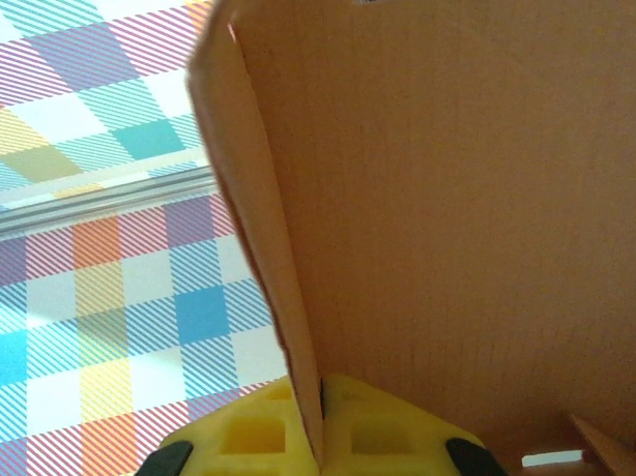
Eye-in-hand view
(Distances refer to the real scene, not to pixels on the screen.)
The distance separating the spot at pixel column 147, row 251 and the spot at pixel column 521, row 257 is roughly 72.7 centimeters.
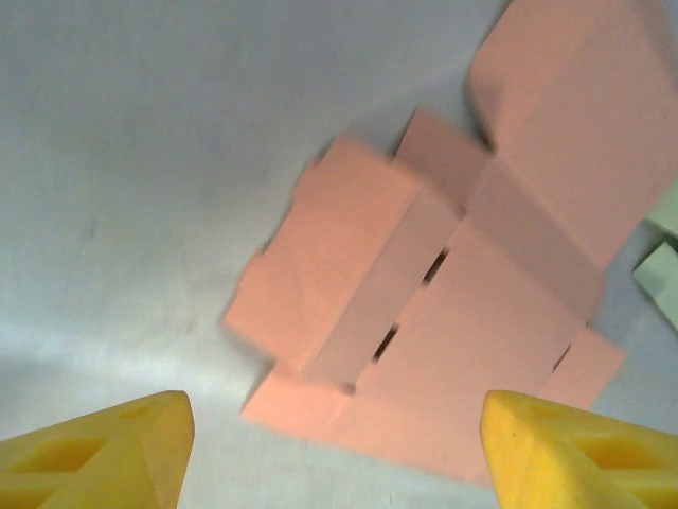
The distance separating the spot at pixel column 234, row 376 and the spot at pixel column 603, row 354 is roughly 27.6 centimeters.
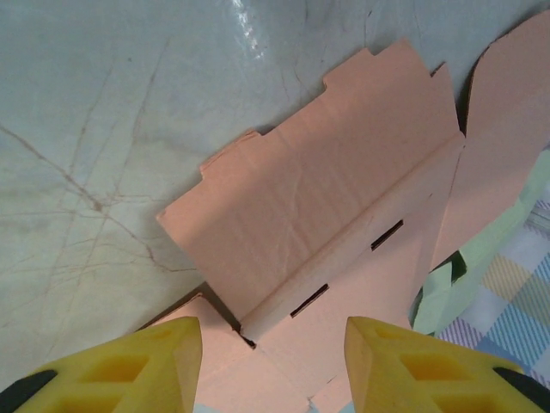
The distance separating the spot at pixel column 243, row 163 and the spot at pixel column 186, row 206 is roughly 1.9 centimeters.
